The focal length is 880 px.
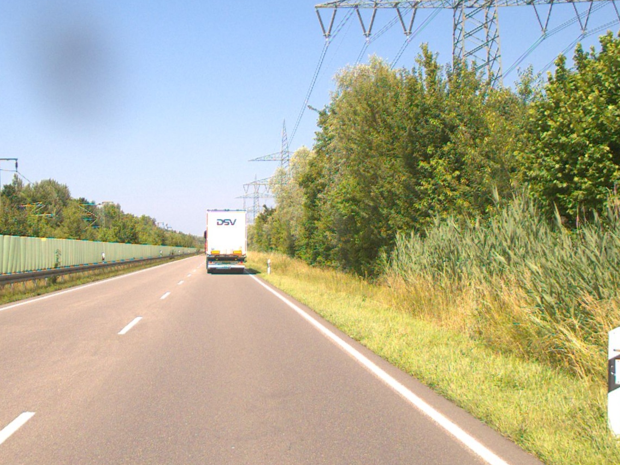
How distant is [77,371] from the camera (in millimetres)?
10730

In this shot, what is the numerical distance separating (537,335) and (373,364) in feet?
8.07

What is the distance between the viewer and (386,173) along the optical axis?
3585cm

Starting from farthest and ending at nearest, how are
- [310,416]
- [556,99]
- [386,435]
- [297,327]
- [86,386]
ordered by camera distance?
1. [556,99]
2. [297,327]
3. [86,386]
4. [310,416]
5. [386,435]

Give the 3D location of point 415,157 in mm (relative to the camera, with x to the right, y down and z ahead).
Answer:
(3863, -2636, 33048)

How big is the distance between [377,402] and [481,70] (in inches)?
1011

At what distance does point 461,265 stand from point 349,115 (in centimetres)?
2216

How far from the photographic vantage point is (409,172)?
33.4m

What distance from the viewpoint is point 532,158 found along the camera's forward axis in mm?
20262

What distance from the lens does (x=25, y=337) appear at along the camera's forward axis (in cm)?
1502

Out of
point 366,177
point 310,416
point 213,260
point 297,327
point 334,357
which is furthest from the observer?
point 213,260

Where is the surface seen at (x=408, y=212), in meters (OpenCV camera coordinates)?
(3.75, -0.73, 34.32)

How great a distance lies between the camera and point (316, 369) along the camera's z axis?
1133 centimetres

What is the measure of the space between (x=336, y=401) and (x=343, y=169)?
37161 mm

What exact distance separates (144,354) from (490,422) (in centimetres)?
614

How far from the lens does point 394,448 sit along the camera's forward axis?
683 centimetres

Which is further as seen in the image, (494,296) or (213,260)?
(213,260)

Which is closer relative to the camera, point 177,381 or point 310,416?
point 310,416

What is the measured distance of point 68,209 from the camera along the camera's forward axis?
63777 millimetres

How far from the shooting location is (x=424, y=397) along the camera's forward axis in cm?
922

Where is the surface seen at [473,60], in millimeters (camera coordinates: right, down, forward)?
(5634, -5643, 31134)

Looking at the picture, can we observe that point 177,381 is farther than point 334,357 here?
No

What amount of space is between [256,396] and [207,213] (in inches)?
1812
